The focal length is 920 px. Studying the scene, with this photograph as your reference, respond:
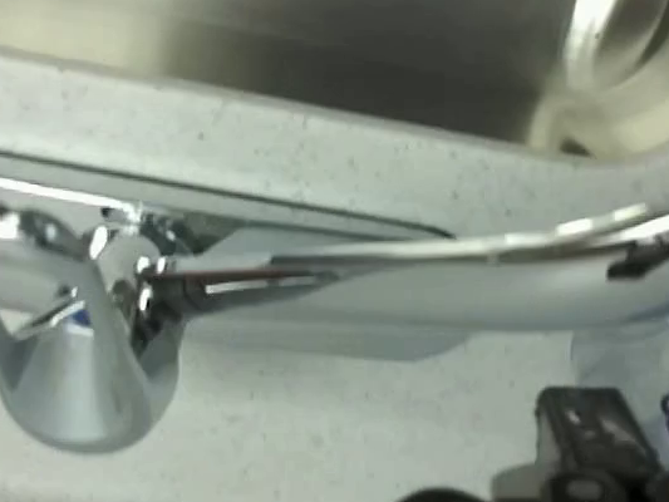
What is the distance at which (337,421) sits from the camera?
39.7 cm

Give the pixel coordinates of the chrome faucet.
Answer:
(406, 288)

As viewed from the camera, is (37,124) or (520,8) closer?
(37,124)

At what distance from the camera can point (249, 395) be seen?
1.278 feet

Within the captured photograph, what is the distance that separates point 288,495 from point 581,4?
26.3cm

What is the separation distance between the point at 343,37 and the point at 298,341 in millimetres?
157

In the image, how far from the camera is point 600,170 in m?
0.325

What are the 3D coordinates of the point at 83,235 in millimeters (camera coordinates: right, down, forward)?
(-87, -5, 331)

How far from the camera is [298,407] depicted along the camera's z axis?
39.3 cm

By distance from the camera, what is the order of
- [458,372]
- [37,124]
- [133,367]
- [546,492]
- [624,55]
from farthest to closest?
[624,55], [458,372], [37,124], [133,367], [546,492]

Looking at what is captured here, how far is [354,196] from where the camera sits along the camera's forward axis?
1.099 ft

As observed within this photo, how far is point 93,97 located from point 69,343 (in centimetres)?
11.1

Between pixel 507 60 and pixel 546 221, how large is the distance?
0.407 ft

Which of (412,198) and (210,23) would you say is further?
(210,23)

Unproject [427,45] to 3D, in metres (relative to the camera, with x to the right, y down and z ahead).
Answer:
(0.044, -0.095, 0.437)

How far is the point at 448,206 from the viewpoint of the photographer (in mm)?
336

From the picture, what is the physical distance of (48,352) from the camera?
0.791ft

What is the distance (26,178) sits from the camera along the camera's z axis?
32.6cm
